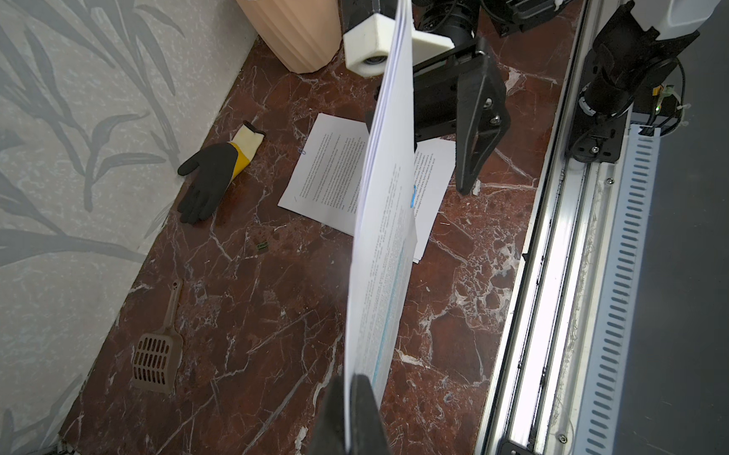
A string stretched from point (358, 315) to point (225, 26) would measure 0.83 m.
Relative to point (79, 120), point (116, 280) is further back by 0.11 m.
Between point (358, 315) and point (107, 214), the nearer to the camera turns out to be point (358, 315).
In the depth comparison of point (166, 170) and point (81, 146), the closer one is point (81, 146).
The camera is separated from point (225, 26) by 0.67 m.
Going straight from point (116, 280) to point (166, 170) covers 0.25 m.
